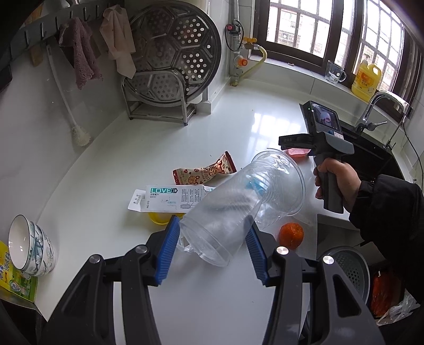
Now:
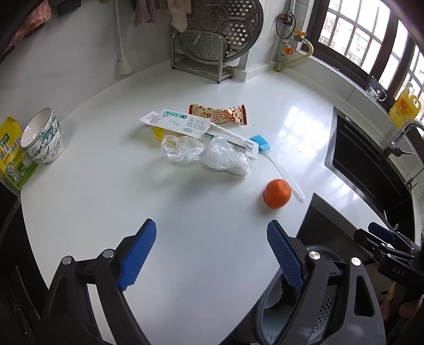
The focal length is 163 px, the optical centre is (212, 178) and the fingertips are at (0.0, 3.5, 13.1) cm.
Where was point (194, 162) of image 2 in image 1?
[207, 245]
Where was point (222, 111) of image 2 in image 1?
[210, 168]
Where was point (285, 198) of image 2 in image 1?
[300, 239]
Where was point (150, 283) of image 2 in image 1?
out of view
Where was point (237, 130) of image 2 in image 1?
[229, 182]
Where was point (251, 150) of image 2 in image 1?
[253, 202]
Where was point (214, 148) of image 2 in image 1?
[225, 224]
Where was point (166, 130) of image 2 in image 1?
[163, 214]
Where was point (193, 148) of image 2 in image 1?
[201, 229]
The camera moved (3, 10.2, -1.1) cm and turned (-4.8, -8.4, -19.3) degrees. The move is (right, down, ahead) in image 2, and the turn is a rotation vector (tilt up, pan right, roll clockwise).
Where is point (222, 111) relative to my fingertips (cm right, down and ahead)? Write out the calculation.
Same point in image 1: (210, 168)
Lens distortion: too large to triangulate
Depth by eye ≈ 31.1 cm
Right of the camera ≈ 2.1 cm
Down from the camera ≈ -13.6 cm
From the fingertips = (right, down, depth) - fingertips = (2.1, -13.6, 31.1) - (0.0, 3.5, 13.1) = (2.1, -17.1, 18.0) cm
Between the fingers? no
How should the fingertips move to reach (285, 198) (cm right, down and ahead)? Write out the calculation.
Same point in image 1: (300, 239)
Lens distortion: too large to triangulate
Depth by eye ≈ 22.7 cm
Right of the camera ≈ 11.0 cm
Down from the camera ≈ 3.1 cm
From the fingertips = (right, down, depth) - fingertips = (11.0, 3.1, 22.7) - (0.0, 3.5, 13.1) = (11.0, -0.4, 9.6) cm
Between the fingers? no
